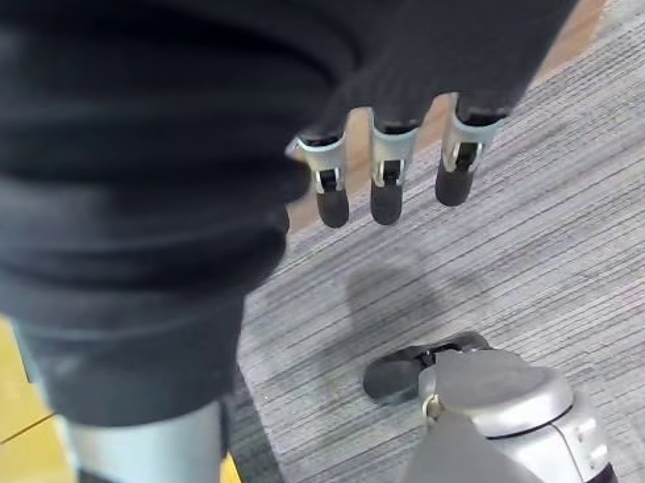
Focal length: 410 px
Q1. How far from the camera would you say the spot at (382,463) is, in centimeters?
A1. Looks like 55 centimeters.

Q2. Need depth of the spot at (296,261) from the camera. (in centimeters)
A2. Roughly 62 centimeters from the viewpoint.

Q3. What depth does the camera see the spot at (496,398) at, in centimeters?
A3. 25 centimeters, roughly.

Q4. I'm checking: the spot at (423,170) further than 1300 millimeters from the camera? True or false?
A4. false

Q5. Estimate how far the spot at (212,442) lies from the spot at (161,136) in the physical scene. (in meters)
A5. I'd say 0.05 meters.

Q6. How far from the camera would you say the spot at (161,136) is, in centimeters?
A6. Its depth is about 5 centimeters.

